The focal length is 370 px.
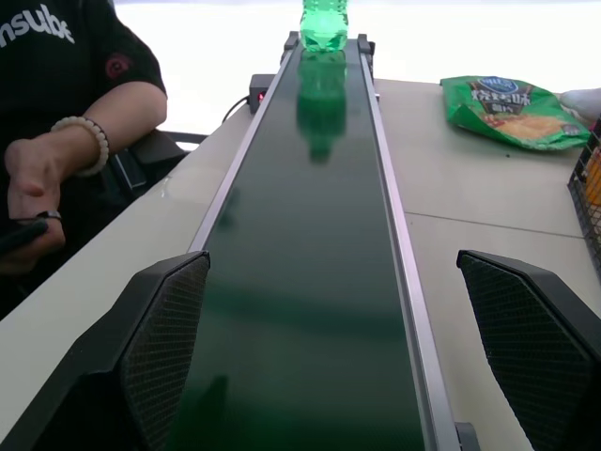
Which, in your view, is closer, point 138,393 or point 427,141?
point 138,393

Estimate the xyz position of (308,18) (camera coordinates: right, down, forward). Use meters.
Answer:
(0.012, -0.260, 0.457)

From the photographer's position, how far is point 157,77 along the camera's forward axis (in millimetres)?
661

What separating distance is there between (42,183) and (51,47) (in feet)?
0.854

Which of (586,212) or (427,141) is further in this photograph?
(427,141)

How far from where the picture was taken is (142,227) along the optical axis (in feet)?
0.993

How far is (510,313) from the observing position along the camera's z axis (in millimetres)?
79

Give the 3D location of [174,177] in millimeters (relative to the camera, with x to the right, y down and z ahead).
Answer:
(-123, -51, 368)

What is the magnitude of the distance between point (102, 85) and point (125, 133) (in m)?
0.115

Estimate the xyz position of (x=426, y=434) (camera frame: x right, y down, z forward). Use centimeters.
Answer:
(3.5, 5.7, 10.2)

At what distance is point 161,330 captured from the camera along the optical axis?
0.230 ft

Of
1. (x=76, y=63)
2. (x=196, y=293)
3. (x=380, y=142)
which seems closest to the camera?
(x=196, y=293)

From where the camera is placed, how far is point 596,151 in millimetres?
302

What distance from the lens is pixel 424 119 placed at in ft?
1.555

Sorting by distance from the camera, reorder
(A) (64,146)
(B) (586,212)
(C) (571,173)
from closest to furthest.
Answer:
(B) (586,212) < (C) (571,173) < (A) (64,146)

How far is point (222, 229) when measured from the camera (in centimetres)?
16.7

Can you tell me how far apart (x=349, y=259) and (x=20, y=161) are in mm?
421

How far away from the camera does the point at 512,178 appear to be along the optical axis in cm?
36.3

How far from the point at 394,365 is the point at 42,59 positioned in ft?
2.130

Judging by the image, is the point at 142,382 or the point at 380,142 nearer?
the point at 142,382

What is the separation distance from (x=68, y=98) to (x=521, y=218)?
632 mm

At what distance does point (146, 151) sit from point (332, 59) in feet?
1.041

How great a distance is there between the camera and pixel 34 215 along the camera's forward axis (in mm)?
405
